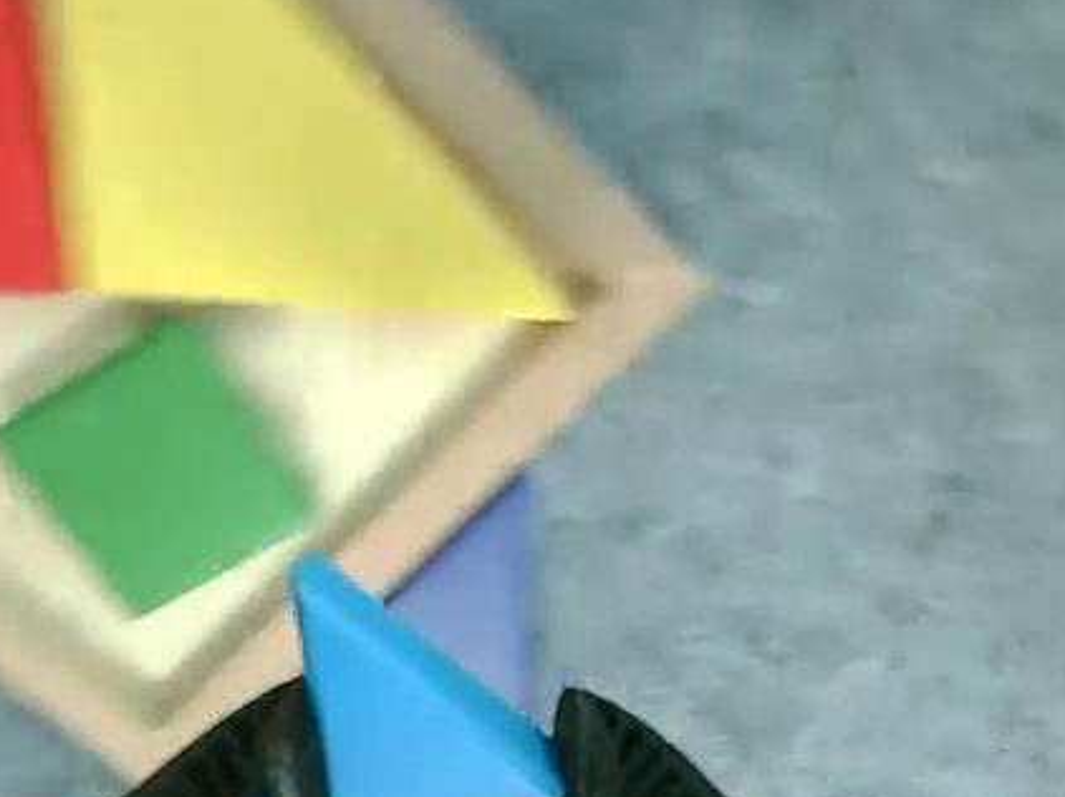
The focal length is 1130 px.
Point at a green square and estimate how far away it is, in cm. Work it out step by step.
Location: (152, 467)
Opposite edges: (91, 369), (224, 568)
Apparent span = √((224 − 91)² + (568 − 369)²) = 239 px
True span ≈ 3.5 cm
Depth = focal length × true span ÷ apparent span = 1130 × 3.5 ÷ 239 = 16.5 cm
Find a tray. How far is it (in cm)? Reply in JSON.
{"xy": [614, 334], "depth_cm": 16.1}
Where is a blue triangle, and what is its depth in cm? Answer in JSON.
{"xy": [402, 722], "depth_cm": 11.5}
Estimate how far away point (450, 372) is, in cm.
17.0
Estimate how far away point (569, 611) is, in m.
0.186
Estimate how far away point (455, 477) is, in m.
0.169
